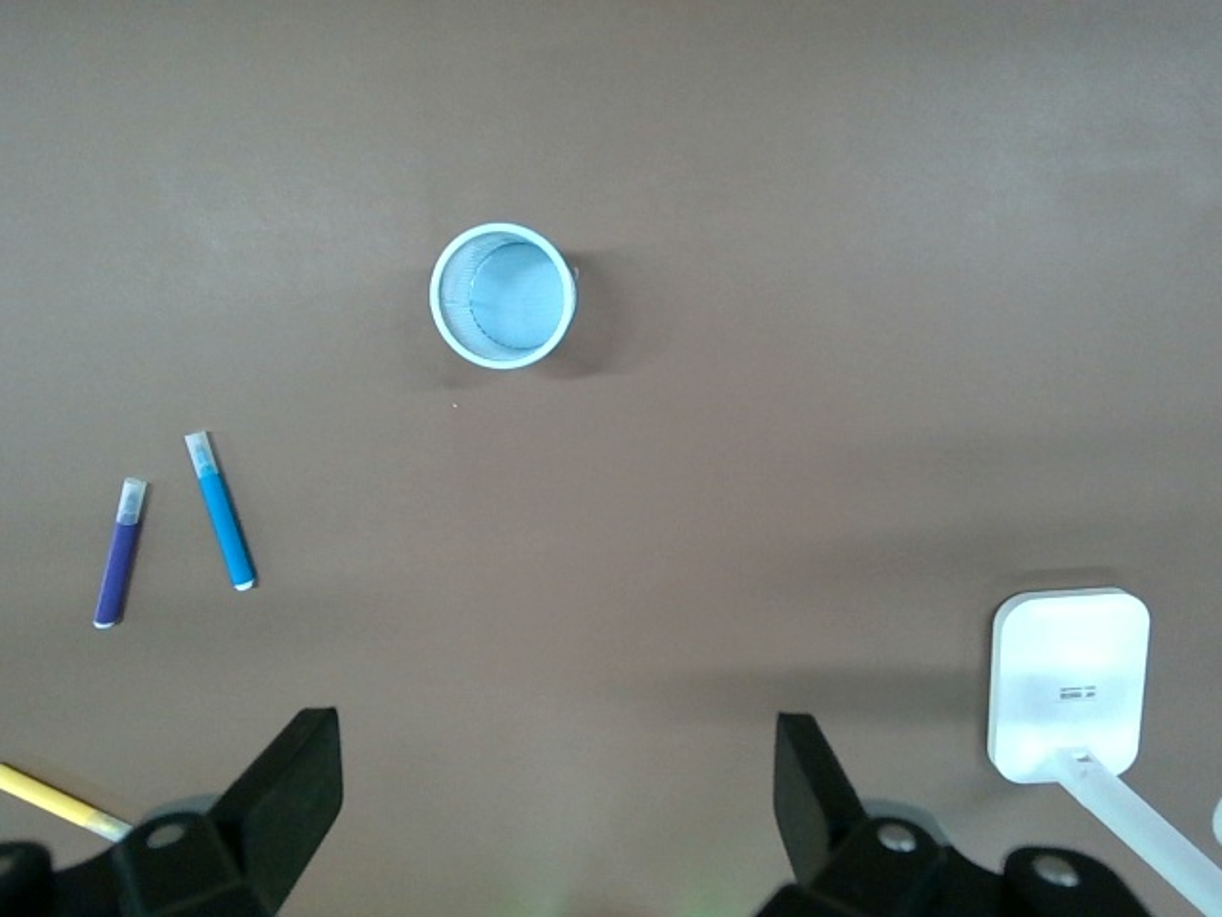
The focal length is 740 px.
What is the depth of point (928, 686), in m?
0.62
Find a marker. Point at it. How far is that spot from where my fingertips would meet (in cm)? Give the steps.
Where the fingertips would meet: at (566, 730), depth ≈ 16.4 cm
Marker: at (214, 491), depth ≈ 58.7 cm
Forward = object depth - fingertip depth = 58.7 - 16.4 = 42.3 cm
Right of the fingertips ≈ -31.0 cm
Down from the fingertips ≈ -3.5 cm
Total distance = √(forward² + right² + down²) = √(42.3² + (-31.0)² + (-3.5)²) = 52.6 cm
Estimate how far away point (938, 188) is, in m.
0.54
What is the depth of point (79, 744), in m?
0.64
